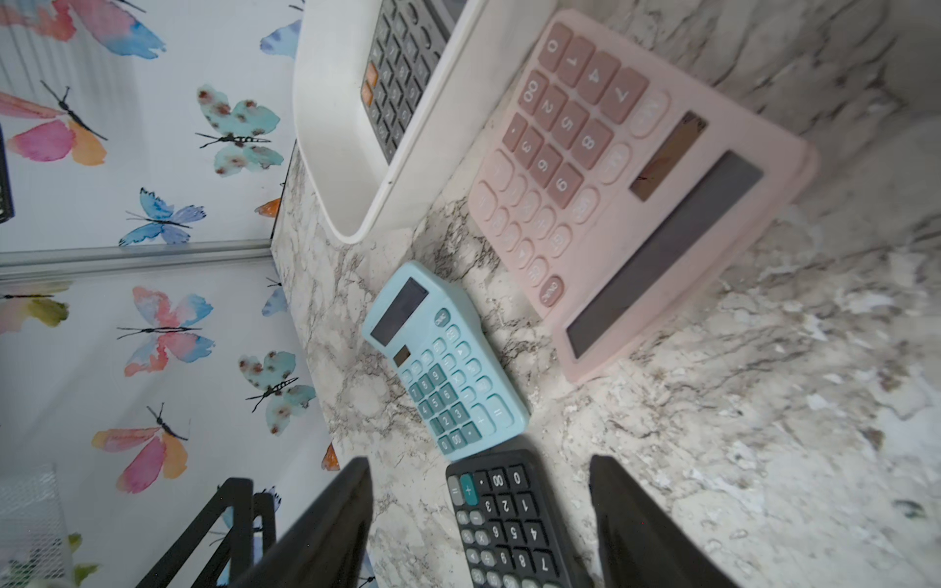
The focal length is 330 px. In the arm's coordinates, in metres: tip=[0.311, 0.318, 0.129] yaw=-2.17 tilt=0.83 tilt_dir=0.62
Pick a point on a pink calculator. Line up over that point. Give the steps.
Pink calculator: pixel (635, 178)
Going straight down, the gripper lands at: (636, 358)
Offset right in the image: about 0.001 m
Offset up in the image: about 0.085 m
Image right, in the arm's axes = (cos(yaw), sin(yaw)) = (cos(-2.17), sin(-2.17)) = (-0.564, -0.826)
Image up, in the arm's axes = (-sin(yaw), cos(yaw)) = (0.826, -0.564)
Move = offset right * image right + offset up * image up = 0.001 * (-0.564, -0.826) + 0.085 * (0.826, -0.564) = (0.070, -0.049) m
New position = tip + move = (0.311, 0.318) + (0.070, -0.049) = (0.381, 0.269) m
Length of the move = sqrt(0.070^2 + (-0.049)^2) = 0.085 m
Lined up to begin with (within 0.02 m)? 0.085 >= 0.02, so no
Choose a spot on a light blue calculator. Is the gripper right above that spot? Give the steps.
Light blue calculator: pixel (423, 319)
Going straight down, the gripper lands at: (636, 358)
Offset right in the image: about -0.152 m
Offset up in the image: about -0.006 m, after correcting for the viewing angle (in raw pixels, the point is above the landing spot)
Image right, in the arm's axes = (cos(yaw), sin(yaw)) = (cos(-2.17), sin(-2.17)) = (-0.564, -0.826)
Image up, in the arm's axes = (-sin(yaw), cos(yaw)) = (0.826, -0.564)
Move = offset right * image right + offset up * image up = -0.152 * (-0.564, -0.826) + (-0.006) * (0.826, -0.564) = (0.081, 0.129) m
New position = tip + move = (0.311, 0.318) + (0.081, 0.129) = (0.392, 0.447) m
Length of the move = sqrt(0.081^2 + 0.129^2) = 0.152 m
Lined up (within 0.02 m)? 0.152 >= 0.02, so no
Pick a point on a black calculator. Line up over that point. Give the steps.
Black calculator: pixel (514, 537)
Going straight down, the gripper lands at: (636, 358)
Offset right in the image: about -0.062 m
Offset up in the image: about -0.142 m
Image right, in the arm's axes = (cos(yaw), sin(yaw)) = (cos(-2.17), sin(-2.17)) = (-0.564, -0.826)
Image up, in the arm's axes = (-sin(yaw), cos(yaw)) = (0.826, -0.564)
Move = offset right * image right + offset up * image up = -0.062 * (-0.564, -0.826) + (-0.142) * (0.826, -0.564) = (-0.082, 0.131) m
New position = tip + move = (0.311, 0.318) + (-0.082, 0.131) = (0.229, 0.449) m
Length of the move = sqrt((-0.082)^2 + 0.131^2) = 0.155 m
Lined up to begin with (within 0.02 m)? 0.155 >= 0.02, so no
